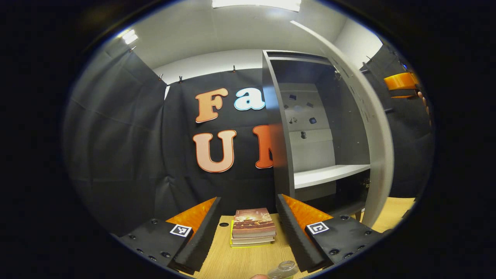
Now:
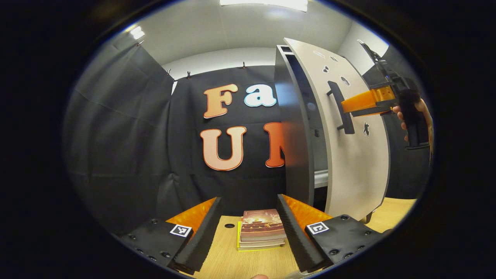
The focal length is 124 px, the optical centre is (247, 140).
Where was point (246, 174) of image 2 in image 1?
[237, 175]
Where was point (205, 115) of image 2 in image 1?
[197, 120]
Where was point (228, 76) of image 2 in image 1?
[218, 80]
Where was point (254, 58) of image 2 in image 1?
[244, 61]
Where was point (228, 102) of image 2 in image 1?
[218, 106]
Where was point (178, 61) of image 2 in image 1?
[169, 65]
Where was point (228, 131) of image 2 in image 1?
[219, 134]
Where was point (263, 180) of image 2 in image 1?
[253, 180]
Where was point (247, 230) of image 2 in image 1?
[238, 228]
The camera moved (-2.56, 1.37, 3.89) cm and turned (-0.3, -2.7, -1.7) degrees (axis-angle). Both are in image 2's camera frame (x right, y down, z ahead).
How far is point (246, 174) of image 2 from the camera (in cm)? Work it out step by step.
In image 1: (237, 175)
Lens distortion: too large to triangulate
Depth by eye ≈ 69.5 cm
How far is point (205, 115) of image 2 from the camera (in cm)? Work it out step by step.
In image 1: (197, 120)
Lens distortion: small
Without the rotation = (197, 120) rotated by (0.3, 2.7, 1.7) degrees = (204, 118)
Parallax in y = 118 − 115 = 3 px, too small to triangulate
Depth by eye ≈ 81.3 cm
